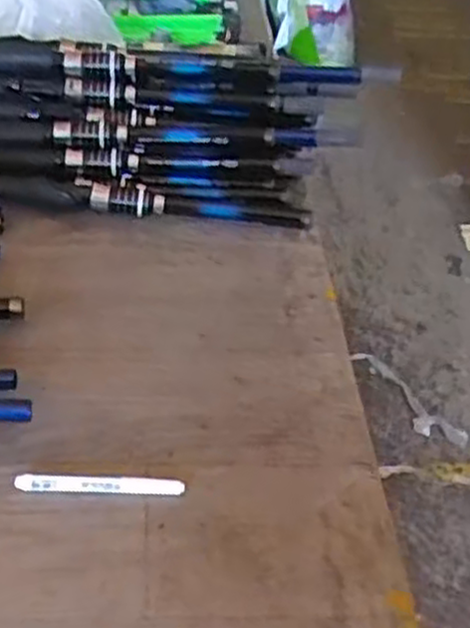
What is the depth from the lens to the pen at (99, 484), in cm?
56.2
